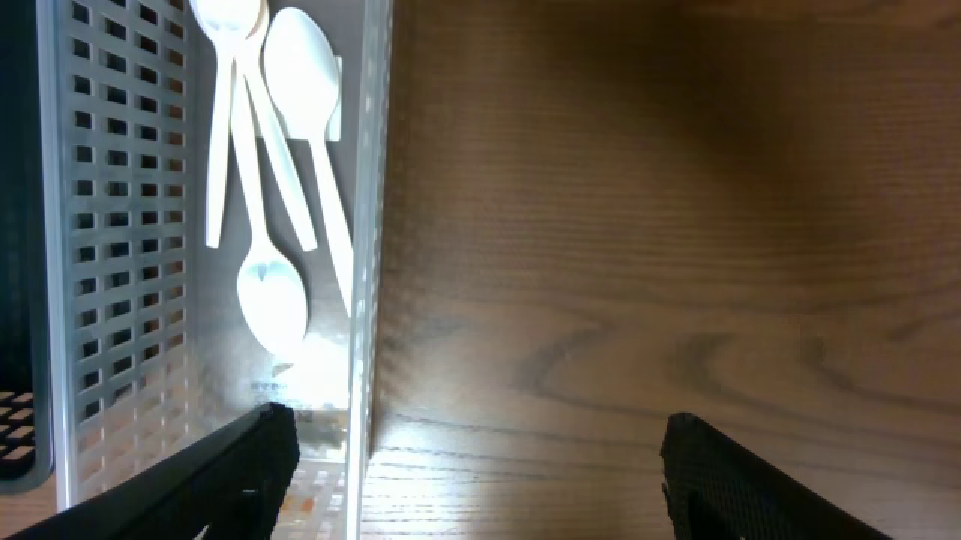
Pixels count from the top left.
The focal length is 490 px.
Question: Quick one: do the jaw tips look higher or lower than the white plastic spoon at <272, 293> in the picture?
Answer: Lower

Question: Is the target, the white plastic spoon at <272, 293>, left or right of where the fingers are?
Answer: Left

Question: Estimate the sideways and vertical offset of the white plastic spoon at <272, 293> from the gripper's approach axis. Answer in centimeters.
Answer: Left by 11.5 cm / down by 5.4 cm

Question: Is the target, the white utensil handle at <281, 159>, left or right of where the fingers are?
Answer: Left

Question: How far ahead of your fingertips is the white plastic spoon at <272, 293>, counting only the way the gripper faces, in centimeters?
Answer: Around 16.8 cm

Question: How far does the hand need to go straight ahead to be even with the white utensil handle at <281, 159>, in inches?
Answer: Around 7.5 in

